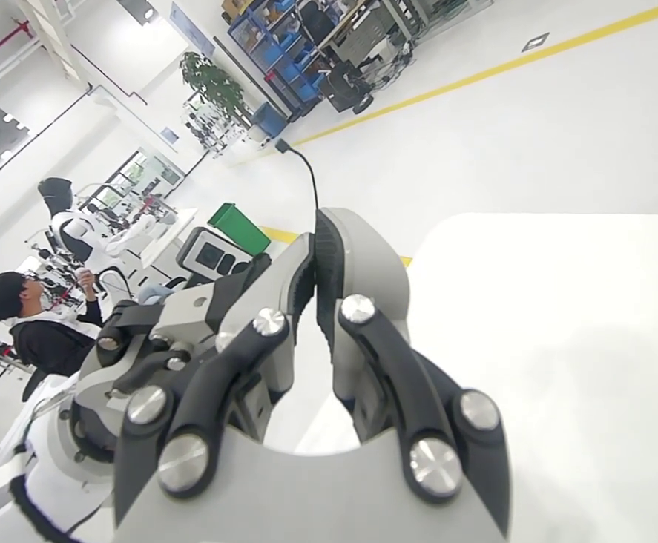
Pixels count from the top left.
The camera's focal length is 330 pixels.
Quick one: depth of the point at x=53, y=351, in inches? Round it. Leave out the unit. 66
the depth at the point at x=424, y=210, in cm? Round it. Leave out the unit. 167
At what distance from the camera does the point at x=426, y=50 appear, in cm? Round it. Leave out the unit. 299
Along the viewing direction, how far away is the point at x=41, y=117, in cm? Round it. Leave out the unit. 498
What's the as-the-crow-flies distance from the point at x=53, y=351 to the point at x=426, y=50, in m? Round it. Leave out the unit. 3.71
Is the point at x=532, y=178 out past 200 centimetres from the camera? no
